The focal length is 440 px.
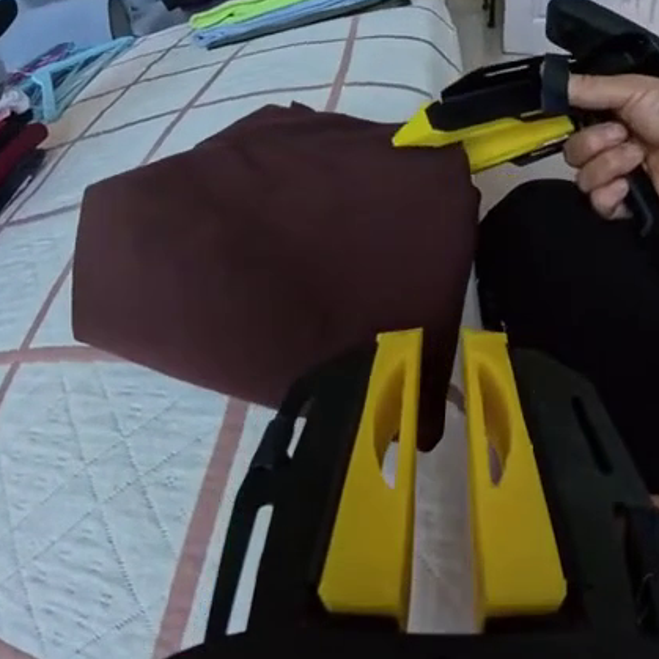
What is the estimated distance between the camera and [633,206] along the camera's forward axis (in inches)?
8.92

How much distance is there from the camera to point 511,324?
0.322 meters

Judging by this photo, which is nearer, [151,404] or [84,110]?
[151,404]

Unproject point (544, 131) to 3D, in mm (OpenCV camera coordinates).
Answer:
(128, -126, 235)

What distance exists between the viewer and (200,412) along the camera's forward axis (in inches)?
9.88

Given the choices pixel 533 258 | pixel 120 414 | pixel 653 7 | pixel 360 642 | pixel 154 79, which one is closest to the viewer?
pixel 360 642

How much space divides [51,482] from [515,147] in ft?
1.169

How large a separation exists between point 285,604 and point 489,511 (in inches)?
1.50

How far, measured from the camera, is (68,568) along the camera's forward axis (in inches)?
8.07

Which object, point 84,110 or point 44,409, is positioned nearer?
point 44,409

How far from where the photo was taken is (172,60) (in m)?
0.794

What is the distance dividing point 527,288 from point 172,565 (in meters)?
0.304

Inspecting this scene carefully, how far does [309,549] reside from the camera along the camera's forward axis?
7.0cm

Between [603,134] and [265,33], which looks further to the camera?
[265,33]

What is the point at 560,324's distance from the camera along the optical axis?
28.9cm

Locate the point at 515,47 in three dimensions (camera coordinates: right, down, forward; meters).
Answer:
(0.992, -1.650, 2.094)

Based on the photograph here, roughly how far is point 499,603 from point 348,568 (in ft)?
0.082

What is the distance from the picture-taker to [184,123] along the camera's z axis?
1.744 ft

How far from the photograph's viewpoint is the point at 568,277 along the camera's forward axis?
0.980ft

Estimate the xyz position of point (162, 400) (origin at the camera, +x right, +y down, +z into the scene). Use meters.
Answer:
(-0.103, 0.042, 0.261)

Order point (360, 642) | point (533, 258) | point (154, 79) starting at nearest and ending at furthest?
point (360, 642) < point (533, 258) < point (154, 79)

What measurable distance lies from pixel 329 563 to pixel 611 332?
27.8 cm

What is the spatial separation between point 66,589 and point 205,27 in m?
0.955
